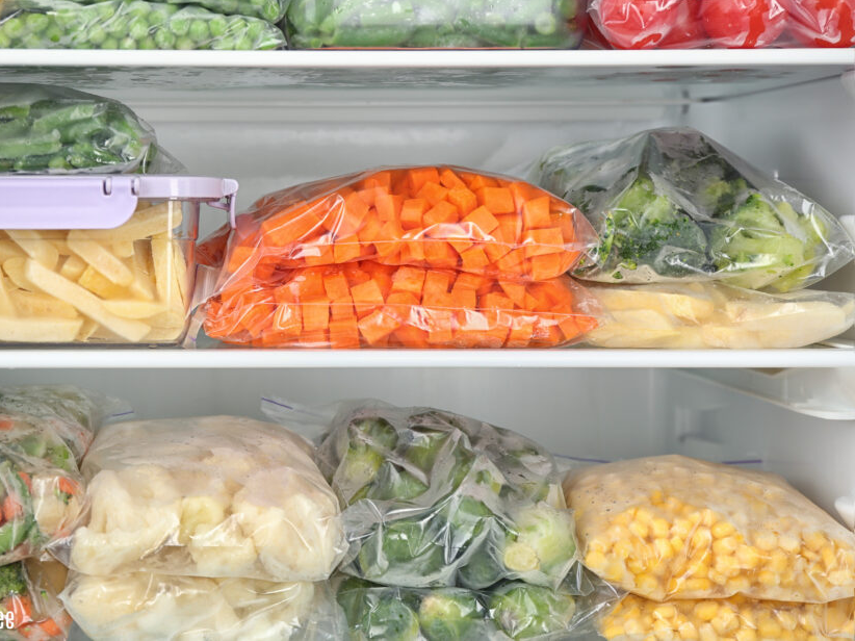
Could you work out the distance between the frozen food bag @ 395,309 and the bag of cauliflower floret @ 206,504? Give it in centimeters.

It's about 14.8 centimeters.

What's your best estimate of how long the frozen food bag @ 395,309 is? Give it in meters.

I'd guess 0.215 meters.

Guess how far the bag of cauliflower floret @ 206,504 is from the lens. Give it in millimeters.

That's 778 millimeters.

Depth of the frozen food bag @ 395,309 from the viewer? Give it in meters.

Depth: 0.806 meters.

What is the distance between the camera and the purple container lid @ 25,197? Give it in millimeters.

About 773 millimeters from the camera.

